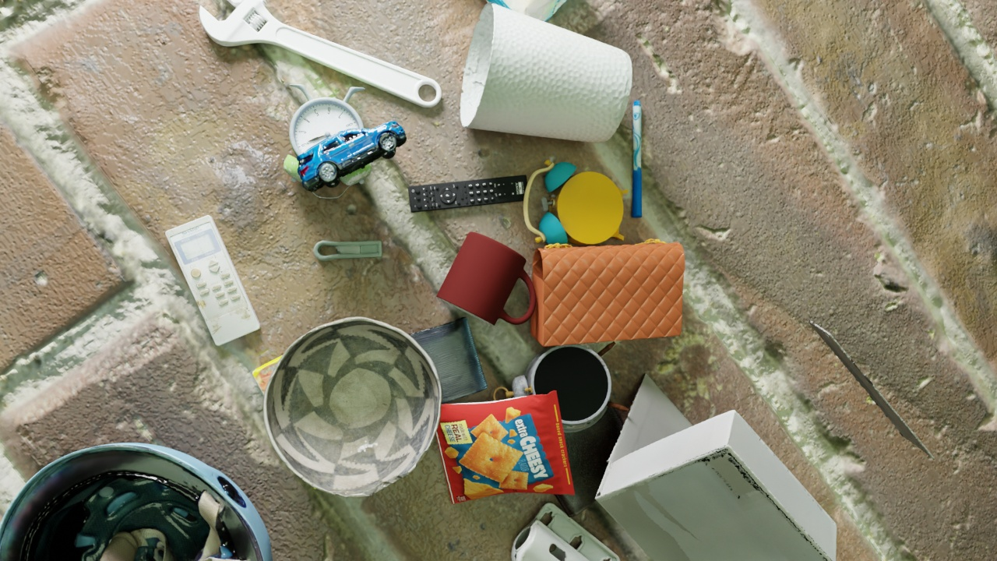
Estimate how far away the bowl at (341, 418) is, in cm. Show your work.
Opposite edges: (352, 317), (352, 496)
Physical size ≈ 19.0 cm
Size in pixels = 496 − 317 = 179 px
Focal length ≈ 710 px
Distance = focal length × physical size / size in pixels = 710 × 19.0 / 179 = 75.4 cm
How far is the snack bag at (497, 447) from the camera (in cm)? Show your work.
Opposite edges: (441, 456), (566, 442)
Physical size ≈ 14.1 cm
Size in pixels = √((566 − 441)² + (456 − 442)²) = 126 px
Distance = focal length × physical size / size in pixels = 710 × 14.1 / 126 = 79.5 cm
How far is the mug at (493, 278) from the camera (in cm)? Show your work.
Opposite edges: (452, 263), (535, 305)
Physical size ≈ 10.5 cm
Size in pixels = √((535 − 452)² + (305 − 263)²) = 93 px
Distance = focal length × physical size / size in pixels = 710 × 10.5 / 93 = 80.2 cm
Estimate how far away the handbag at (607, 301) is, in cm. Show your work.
Opposite edges: (536, 296), (683, 289)
Physical size ≈ 17.1 cm
Size in pixels = √((683 − 536)² + (296 − 289)²) = 147 px
Distance = focal length × physical size / size in pixels = 710 × 17.1 / 147 = 82.6 cm
